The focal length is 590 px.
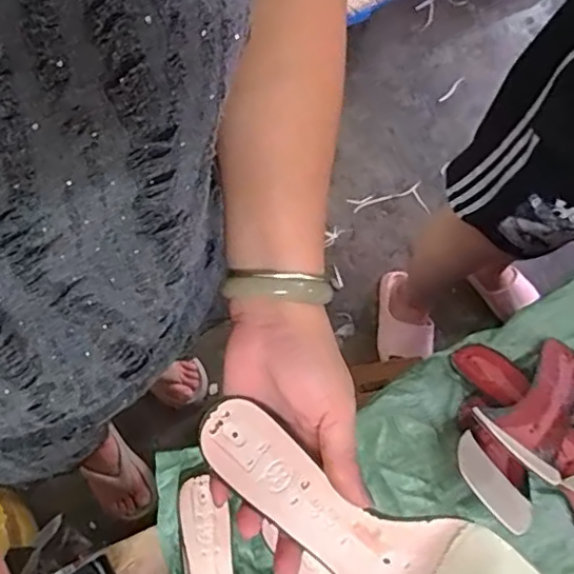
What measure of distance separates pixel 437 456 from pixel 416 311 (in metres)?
0.828

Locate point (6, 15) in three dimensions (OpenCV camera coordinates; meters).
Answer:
(-0.074, -0.072, 0.143)

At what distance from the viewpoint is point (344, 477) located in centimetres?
34.8

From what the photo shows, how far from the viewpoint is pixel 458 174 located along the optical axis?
0.959 meters

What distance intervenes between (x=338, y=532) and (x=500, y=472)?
297mm

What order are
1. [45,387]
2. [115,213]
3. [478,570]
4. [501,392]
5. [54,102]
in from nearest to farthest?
[54,102]
[115,213]
[45,387]
[478,570]
[501,392]

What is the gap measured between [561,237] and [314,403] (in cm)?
65.3

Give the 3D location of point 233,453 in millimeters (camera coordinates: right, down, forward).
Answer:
(-36, 105, 375)

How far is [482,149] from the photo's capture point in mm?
902

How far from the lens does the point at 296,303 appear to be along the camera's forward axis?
358 millimetres

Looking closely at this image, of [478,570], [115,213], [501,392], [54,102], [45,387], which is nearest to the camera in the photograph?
[54,102]

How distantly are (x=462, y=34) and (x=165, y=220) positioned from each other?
1.756 m

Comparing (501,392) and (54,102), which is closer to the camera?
(54,102)

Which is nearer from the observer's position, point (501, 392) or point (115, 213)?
point (115, 213)

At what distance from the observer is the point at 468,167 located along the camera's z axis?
935mm

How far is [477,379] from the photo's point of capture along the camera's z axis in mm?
650

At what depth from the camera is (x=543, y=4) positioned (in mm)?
1773

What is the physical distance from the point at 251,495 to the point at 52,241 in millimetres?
225

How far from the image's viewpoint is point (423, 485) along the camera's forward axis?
0.590 meters

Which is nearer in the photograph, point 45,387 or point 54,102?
point 54,102

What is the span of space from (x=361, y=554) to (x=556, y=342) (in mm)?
410

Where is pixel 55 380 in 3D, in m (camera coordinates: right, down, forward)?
(-0.121, 0.049, 0.292)

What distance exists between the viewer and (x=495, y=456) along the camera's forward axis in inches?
24.27
